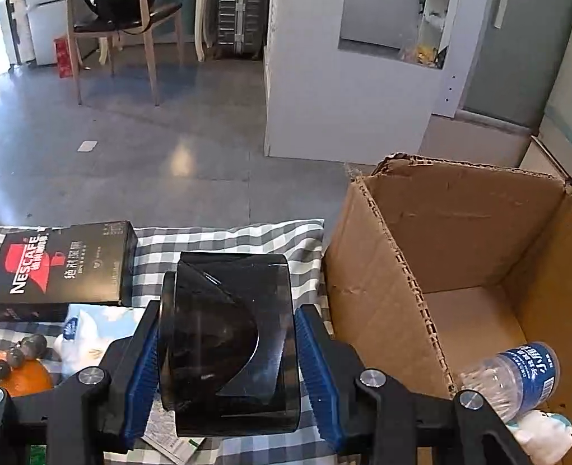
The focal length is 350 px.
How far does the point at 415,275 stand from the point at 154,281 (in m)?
0.226

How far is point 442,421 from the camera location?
69 mm

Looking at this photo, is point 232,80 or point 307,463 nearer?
point 307,463

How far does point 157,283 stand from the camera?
0.244 m

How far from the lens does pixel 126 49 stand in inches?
83.72

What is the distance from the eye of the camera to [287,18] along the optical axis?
0.925 m

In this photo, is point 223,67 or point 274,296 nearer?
point 274,296

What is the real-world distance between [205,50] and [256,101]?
0.770 metres

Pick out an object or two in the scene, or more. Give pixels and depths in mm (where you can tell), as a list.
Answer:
- tissue pack (91, 332): 177 mm
- dark translucent black box (232, 339): 109 mm
- water bottle (513, 370)
- open cardboard box (569, 294)

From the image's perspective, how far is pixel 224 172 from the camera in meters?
1.214

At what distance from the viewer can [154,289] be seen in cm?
24.0

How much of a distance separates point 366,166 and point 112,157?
1.009 meters

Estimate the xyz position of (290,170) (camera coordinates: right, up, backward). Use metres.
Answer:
(0.019, 0.228, -1.268)

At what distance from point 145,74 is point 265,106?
2.710 ft

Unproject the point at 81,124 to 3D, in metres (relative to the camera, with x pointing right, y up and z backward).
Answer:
(-0.951, 0.516, -1.367)

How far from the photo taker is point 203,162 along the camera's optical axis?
4.093 feet

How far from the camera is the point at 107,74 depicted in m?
1.787

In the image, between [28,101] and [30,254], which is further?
[28,101]
